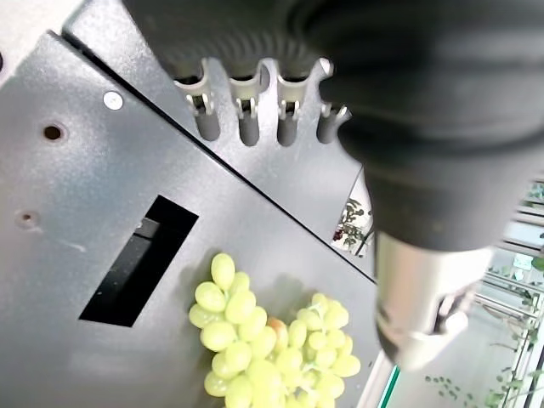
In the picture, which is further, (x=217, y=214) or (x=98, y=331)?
(x=217, y=214)

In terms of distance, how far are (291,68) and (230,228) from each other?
0.148 metres

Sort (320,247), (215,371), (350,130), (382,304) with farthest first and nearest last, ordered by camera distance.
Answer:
(320,247) → (215,371) → (382,304) → (350,130)

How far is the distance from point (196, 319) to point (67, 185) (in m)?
0.128

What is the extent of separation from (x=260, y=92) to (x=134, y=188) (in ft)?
0.430

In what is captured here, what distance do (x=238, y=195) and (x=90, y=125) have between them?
11.2 cm

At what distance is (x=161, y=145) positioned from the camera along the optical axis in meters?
0.182

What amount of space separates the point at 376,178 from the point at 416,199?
0.033 feet

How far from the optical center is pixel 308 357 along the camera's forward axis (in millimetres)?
280

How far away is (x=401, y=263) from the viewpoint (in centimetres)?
7.1

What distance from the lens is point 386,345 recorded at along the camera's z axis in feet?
0.318

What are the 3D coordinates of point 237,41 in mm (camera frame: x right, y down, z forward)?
(-10, -46, 69)

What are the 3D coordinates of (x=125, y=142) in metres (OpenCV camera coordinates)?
(-0.095, -0.048, 0.167)

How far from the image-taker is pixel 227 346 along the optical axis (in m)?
0.206

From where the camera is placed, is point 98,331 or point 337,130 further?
point 98,331

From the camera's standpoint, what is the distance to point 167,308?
20.7 centimetres

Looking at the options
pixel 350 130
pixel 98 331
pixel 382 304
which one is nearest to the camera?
pixel 350 130

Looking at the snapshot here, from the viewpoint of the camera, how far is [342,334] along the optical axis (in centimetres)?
30.3

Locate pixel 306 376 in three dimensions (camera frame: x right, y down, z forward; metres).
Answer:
(0.029, 0.159, 0.270)

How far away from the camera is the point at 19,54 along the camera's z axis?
12.8 centimetres

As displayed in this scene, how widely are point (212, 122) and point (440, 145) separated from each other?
0.124m

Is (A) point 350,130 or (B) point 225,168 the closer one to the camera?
(A) point 350,130

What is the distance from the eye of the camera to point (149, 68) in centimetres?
16.6
